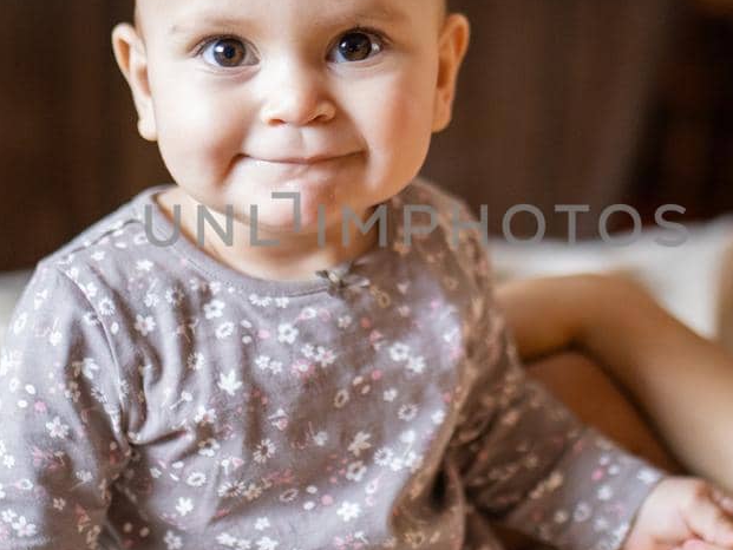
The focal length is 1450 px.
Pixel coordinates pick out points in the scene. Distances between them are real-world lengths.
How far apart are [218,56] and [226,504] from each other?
0.79ft

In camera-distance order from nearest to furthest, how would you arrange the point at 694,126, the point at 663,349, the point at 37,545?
the point at 37,545, the point at 663,349, the point at 694,126

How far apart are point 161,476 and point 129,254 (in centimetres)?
12

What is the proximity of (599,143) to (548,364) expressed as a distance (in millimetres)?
1598

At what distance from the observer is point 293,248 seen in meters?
0.79

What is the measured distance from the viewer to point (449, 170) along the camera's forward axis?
242 centimetres

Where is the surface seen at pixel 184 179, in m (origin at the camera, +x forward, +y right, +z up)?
(0.74, -0.09, 0.05)

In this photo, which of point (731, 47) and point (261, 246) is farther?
point (731, 47)

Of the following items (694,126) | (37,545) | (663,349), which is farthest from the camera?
(694,126)

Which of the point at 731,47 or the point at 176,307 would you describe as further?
the point at 731,47

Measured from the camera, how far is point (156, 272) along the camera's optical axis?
2.52 feet

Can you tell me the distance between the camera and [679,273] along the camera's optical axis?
53.3 inches

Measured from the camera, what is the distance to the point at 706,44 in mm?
4761

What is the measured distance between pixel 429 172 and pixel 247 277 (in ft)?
5.29

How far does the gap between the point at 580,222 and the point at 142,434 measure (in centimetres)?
184

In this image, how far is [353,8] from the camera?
701 millimetres

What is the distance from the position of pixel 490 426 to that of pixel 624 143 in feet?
5.59

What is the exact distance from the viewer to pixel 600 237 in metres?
2.46

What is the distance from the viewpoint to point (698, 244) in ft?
4.73

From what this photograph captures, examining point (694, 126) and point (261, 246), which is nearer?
point (261, 246)

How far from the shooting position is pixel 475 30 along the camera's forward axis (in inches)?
93.3

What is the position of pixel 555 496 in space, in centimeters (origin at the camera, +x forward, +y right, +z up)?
(89, 12, -14)

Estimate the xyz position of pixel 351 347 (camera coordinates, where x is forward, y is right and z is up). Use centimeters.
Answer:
(79, -1, -4)
